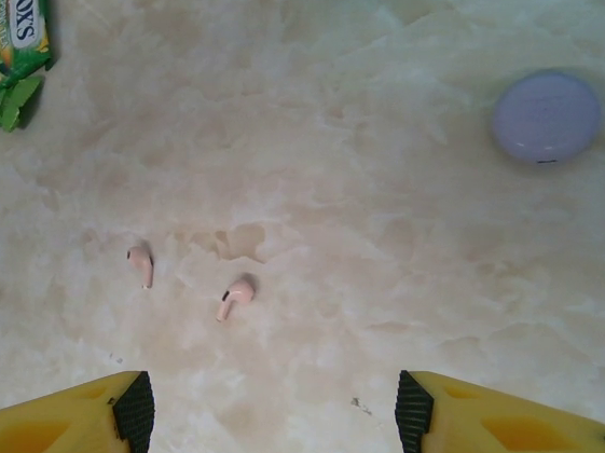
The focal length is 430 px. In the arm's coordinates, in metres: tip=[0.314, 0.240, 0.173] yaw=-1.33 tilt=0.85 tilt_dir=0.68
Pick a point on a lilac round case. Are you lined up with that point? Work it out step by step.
Lilac round case: at (547, 117)
Going straight down, the gripper lands at: (399, 372)
Offset right in the image ≈ 0.089 m
Offset up in the image ≈ 0.125 m
Image right, in the arm's axes = (cos(yaw), sin(yaw)) = (cos(-1.33), sin(-1.33)) = (0.238, -0.971)
Image up, in the arm's axes = (-sin(yaw), cos(yaw)) = (0.971, 0.238)
Move = offset right × image right + offset up × image up = 0.089 × (0.238, -0.971) + 0.125 × (0.971, 0.238) = (0.143, -0.057) m
Goal = tip + move = (0.314, 0.240) + (0.143, -0.057) = (0.457, 0.183) m
Distance to move = √(0.143² + (-0.057)²) = 0.154 m
Lined up (within 0.02 m)? 0.154 ≥ 0.02, so no
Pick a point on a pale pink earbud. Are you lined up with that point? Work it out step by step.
Pale pink earbud: at (241, 292)
Going straight down, the gripper lands at: (399, 372)
Offset right in the image ≈ -0.094 m
Offset up in the image ≈ 0.049 m
Image right, in the arm's axes = (cos(yaw), sin(yaw)) = (cos(-1.33), sin(-1.33)) = (0.238, -0.971)
Image up, in the arm's axes = (-sin(yaw), cos(yaw)) = (0.971, 0.238)
Move = offset right × image right + offset up × image up = -0.094 × (0.238, -0.971) + 0.049 × (0.971, 0.238) = (0.025, 0.103) m
Goal = tip + move = (0.314, 0.240) + (0.025, 0.103) = (0.339, 0.343) m
Distance to move = √(0.025² + 0.103²) = 0.106 m
Lined up (within 0.02 m)? 0.106 ≥ 0.02, so no
